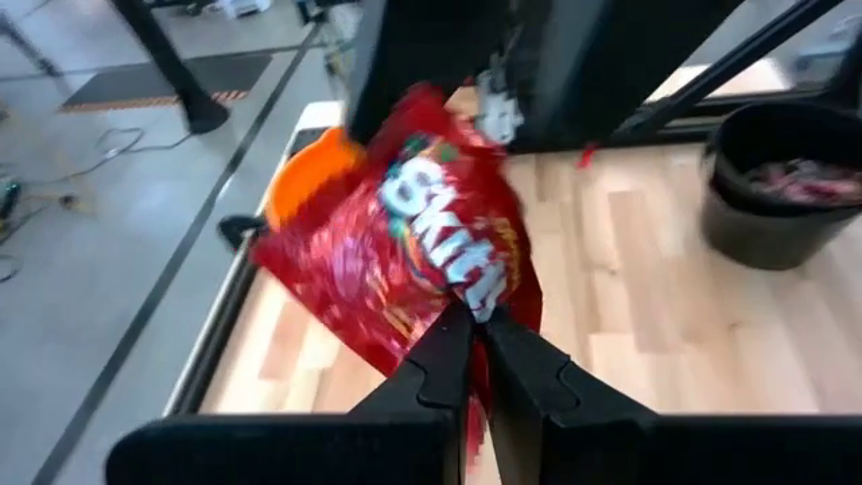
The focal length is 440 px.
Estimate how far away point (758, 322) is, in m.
0.414
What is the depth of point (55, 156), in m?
2.645
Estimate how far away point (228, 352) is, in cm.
49.9
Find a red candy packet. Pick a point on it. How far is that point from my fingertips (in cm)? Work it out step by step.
Where the fingertips would meet: pixel (475, 322), depth ≈ 11.0 cm
Red candy packet: pixel (402, 240), depth ≈ 10.2 cm
Ahead = object depth - fingertip depth = 10.2 - 11.0 = -0.8 cm
Right of the fingertips ≈ -1.8 cm
Down from the fingertips ≈ -2.0 cm
Distance = sqrt(ahead^2 + right^2 + down^2) = sqrt((-0.8)^2 + (-1.8)^2 + (-2.0)^2) = 2.8 cm
